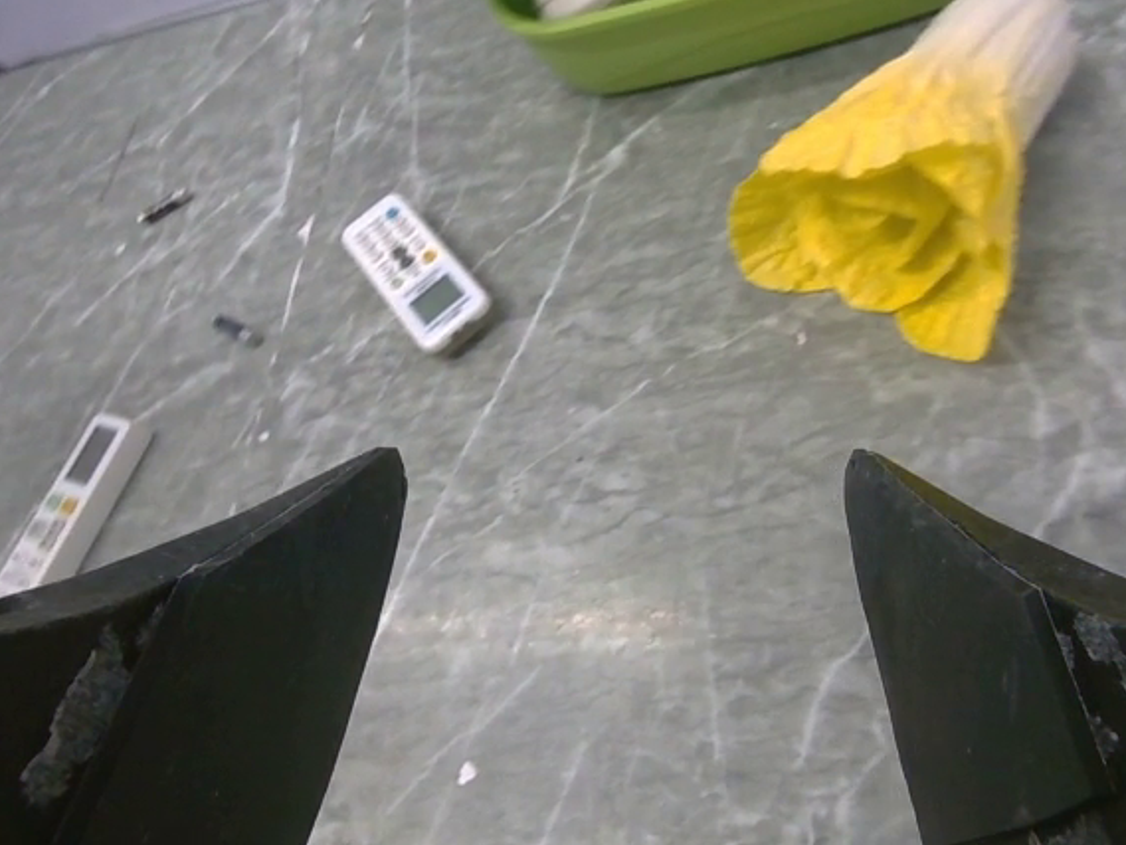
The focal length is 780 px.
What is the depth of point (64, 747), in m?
0.065
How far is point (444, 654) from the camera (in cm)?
38.4
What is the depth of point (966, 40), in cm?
37.0
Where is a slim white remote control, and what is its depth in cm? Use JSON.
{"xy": [436, 297], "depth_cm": 46.2}
